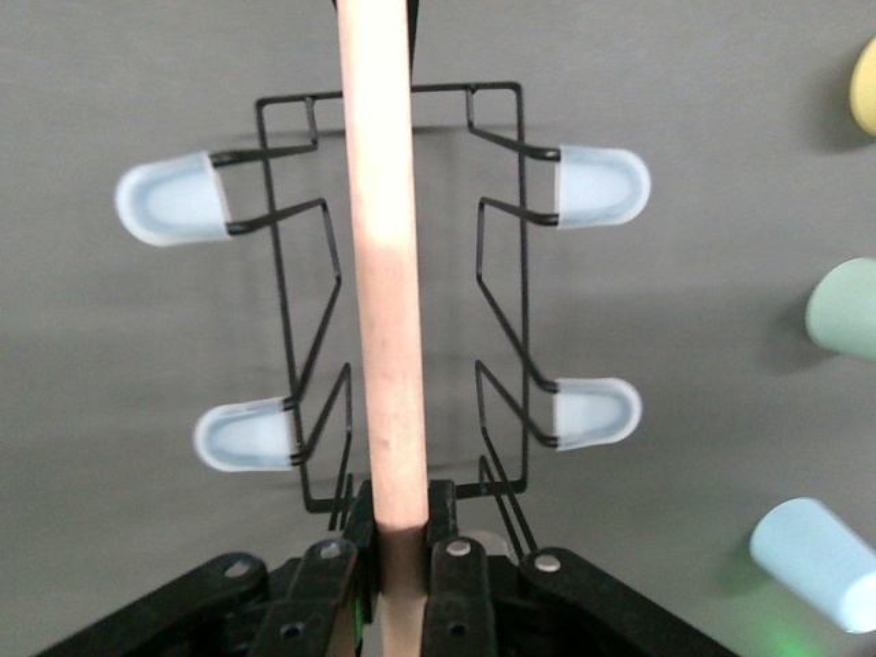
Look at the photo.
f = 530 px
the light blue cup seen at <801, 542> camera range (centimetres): 45
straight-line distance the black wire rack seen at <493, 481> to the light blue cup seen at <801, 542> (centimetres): 28
